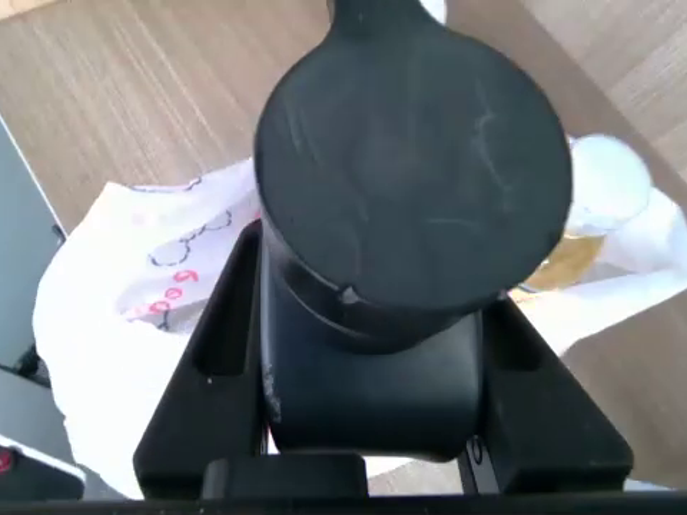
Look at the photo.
Calculate the distance from the spot at pixel (649,452) to the spot at pixel (118,52). (Unit: cm) Leave out the unit.
Answer:
49.6
From where this photo was taken, how far away is the spot at pixel (106,90) (cm)? Leave out the unit.
Answer:
33.1
How far is the spot at pixel (669,418) from where the picture was taken (cm)? Leave out the unit.
Answer:
36.2
distance camera the spot at pixel (649,452)
(Unit: cm) Leave out the unit.
Answer:
35.0
Give me the range from the camera to the spot at pixel (118,52). (Unit: cm) Leave out the unit.
Answer:
34.2
Estimate the camera's range to the spot at pixel (7,193). (Unit: cm) Leave out the unit.
Answer:
87.7
Give me the depth of the spot at pixel (239,20). (Unit: cm) Leave out the unit.
Answer:
37.7
What's the as-the-crow-flies distance from the spot at pixel (637,140) to the spot at pixel (669,418) (cm)? Leave out the unit.
Answer:
21.3
